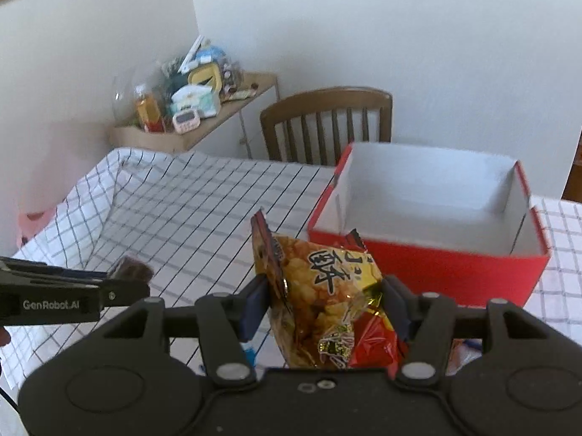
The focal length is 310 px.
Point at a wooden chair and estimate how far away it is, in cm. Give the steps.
Location: (334, 100)
Edge pixels: (260, 126), (392, 126)
Size in the image = 392 − 260 = 132 px
True size ≈ 45.9 cm
Depth = focal length × true size ÷ size in the image = 310 × 45.9 ÷ 132 = 107.8 cm
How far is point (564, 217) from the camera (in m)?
0.467
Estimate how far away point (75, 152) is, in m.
0.712
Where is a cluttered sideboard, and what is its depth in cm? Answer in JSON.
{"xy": [219, 116], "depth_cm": 94.3}
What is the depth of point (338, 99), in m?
1.029
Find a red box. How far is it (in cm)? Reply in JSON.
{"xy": [427, 267], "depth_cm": 33.1}
